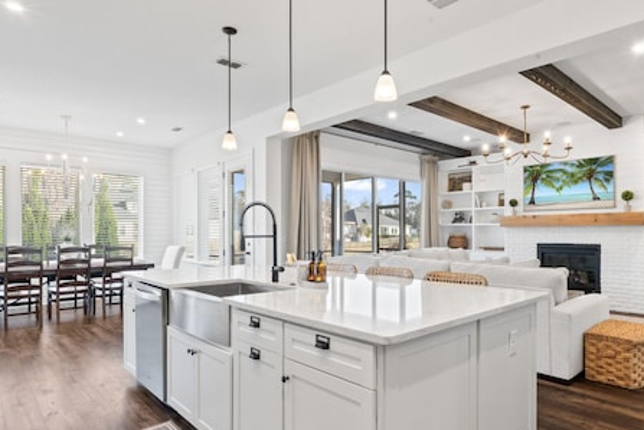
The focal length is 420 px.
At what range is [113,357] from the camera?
4239mm

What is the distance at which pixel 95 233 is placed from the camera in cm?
793

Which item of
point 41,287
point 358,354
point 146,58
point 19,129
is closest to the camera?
point 358,354

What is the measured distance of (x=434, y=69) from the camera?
375cm

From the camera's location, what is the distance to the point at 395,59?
405 centimetres

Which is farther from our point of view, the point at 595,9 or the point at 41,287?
the point at 41,287

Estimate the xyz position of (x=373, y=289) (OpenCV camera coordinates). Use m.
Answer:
(0.31, 0.44, 2.43)

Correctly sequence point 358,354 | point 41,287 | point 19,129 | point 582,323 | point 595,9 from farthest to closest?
point 19,129 → point 41,287 → point 582,323 → point 595,9 → point 358,354

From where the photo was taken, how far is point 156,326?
3.01 meters

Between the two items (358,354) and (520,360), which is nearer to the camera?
(358,354)

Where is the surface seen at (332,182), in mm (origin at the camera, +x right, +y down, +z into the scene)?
(202, -550, 7373)

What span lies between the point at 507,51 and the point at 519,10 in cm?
28

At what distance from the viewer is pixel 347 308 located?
72.0 inches

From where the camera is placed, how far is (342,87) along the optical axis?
478cm

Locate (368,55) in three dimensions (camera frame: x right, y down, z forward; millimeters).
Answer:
(455, -1508, 4061)

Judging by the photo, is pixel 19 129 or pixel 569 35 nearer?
pixel 569 35

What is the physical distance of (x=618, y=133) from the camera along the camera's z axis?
20.2ft

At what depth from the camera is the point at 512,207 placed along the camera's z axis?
752 centimetres

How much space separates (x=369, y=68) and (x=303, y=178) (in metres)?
2.37

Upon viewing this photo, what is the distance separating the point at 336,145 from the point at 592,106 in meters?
3.88

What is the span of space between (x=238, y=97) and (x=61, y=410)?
12.5ft

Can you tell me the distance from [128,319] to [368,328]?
2794 millimetres

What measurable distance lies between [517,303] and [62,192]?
7877mm
